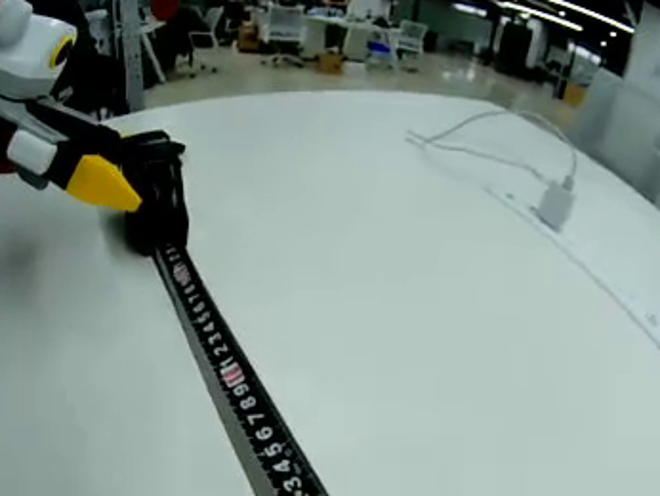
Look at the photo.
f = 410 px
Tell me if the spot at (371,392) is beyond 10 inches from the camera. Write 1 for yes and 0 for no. 0
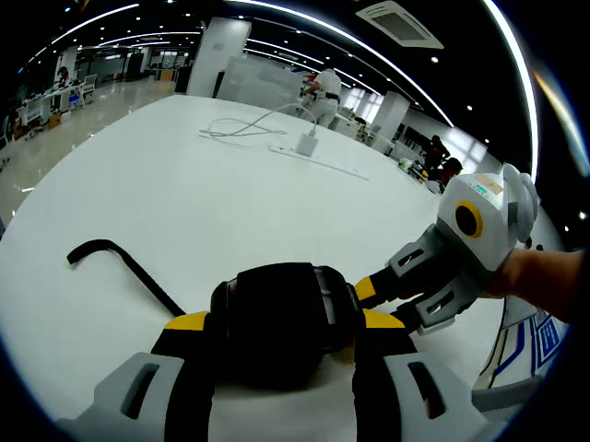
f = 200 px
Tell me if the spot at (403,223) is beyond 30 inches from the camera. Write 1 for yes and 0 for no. 0
